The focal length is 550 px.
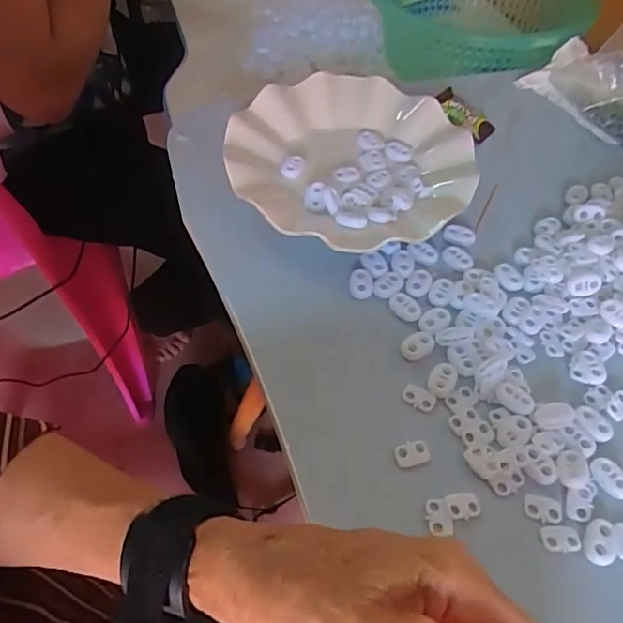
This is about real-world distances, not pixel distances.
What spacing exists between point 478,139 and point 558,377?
21.7 cm

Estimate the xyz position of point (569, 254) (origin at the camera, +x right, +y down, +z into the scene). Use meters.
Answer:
(0.172, -0.038, 0.365)

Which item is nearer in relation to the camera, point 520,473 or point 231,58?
point 520,473

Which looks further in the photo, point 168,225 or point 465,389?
point 168,225

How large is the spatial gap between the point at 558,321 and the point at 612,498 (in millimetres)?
110

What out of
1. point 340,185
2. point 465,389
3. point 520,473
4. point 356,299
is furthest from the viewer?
point 340,185

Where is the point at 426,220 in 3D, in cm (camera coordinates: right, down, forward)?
(7.7, -6.1, 36.6)

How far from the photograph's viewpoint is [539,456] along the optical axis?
286 mm

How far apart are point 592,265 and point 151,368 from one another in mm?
983

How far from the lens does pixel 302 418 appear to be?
1.434 feet

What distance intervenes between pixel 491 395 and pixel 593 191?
202mm

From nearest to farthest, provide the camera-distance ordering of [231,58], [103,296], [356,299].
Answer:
[356,299], [231,58], [103,296]

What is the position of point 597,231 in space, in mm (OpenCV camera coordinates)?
(198, -56, 379)

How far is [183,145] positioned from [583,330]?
31.5 cm

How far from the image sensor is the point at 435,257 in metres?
0.368

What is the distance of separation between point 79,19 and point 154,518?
0.748 meters

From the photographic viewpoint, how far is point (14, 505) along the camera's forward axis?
0.805 ft

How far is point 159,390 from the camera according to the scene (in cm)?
119.1

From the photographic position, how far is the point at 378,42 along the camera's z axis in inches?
24.02

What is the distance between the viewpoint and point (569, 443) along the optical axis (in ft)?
0.954

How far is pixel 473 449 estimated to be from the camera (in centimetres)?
29.0

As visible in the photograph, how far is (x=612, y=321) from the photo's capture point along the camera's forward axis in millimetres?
338

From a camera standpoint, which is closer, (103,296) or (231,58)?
(231,58)
